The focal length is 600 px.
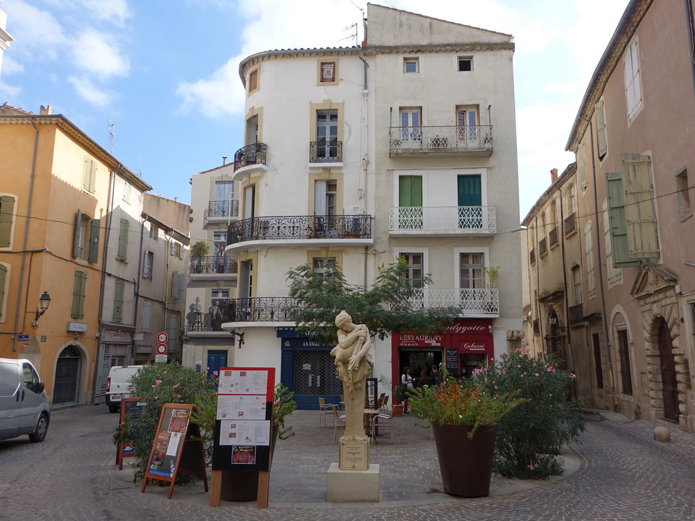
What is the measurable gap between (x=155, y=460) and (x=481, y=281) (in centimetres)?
1594

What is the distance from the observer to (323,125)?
23.8 m

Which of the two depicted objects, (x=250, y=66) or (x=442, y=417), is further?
(x=250, y=66)

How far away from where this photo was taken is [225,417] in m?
7.37

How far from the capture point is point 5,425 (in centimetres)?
1178

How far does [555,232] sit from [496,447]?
22.1 meters

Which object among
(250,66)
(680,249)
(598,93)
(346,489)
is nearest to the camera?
(346,489)

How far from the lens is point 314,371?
2210 centimetres

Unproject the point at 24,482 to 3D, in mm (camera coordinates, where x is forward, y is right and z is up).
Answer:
(8949, -4823, -3316)

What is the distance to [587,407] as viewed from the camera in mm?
24094

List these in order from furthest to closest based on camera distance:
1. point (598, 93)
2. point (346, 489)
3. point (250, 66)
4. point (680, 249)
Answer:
1. point (250, 66)
2. point (598, 93)
3. point (680, 249)
4. point (346, 489)

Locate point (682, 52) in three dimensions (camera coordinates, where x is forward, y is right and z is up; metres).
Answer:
(13.73, 7.66, 4.75)

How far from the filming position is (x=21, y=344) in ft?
71.6

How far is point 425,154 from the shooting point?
22.5 metres

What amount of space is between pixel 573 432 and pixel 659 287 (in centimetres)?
814

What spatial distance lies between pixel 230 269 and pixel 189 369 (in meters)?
21.2

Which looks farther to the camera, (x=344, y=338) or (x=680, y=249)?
(x=680, y=249)

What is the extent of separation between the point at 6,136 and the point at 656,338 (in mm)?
23704

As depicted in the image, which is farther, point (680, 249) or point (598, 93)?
point (598, 93)

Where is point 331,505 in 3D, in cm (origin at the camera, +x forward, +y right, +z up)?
(738, -20, -301)

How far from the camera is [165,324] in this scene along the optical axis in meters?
34.8

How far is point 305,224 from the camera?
2259 cm

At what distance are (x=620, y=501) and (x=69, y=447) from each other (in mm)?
10759
